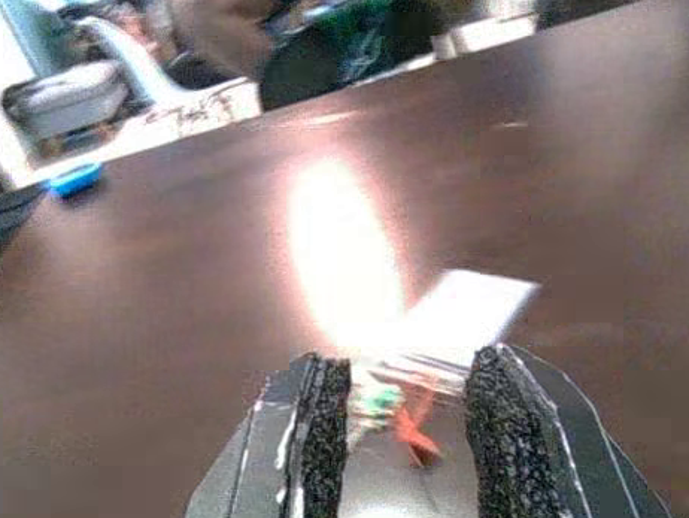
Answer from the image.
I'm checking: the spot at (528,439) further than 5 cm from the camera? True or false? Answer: true
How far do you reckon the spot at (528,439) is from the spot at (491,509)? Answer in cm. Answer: 1.3 cm
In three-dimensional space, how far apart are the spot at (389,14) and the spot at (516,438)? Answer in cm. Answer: 114.7 cm
